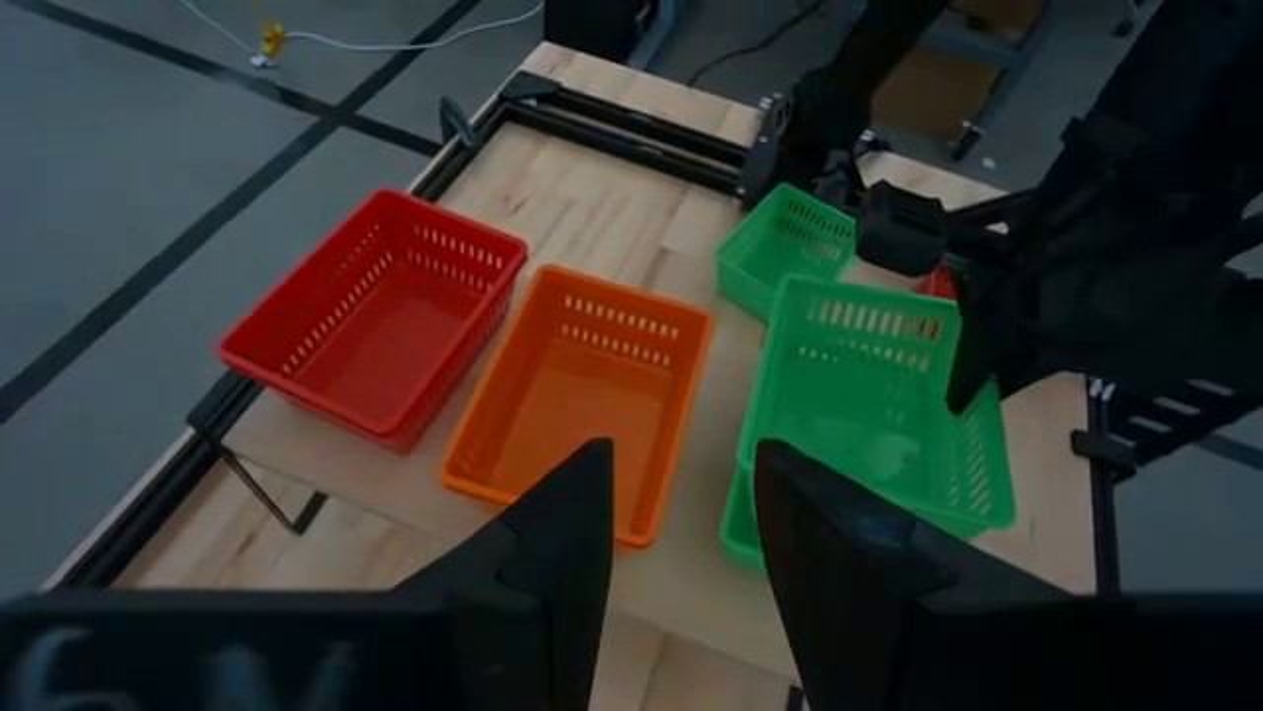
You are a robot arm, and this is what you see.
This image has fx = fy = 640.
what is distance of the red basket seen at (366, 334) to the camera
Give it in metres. 0.414 m
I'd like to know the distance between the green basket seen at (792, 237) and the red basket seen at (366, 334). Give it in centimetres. 49.5 cm
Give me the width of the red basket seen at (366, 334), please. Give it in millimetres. 116 mm
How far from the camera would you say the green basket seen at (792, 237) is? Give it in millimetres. 735 mm
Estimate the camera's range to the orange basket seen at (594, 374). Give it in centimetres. 41.6 cm
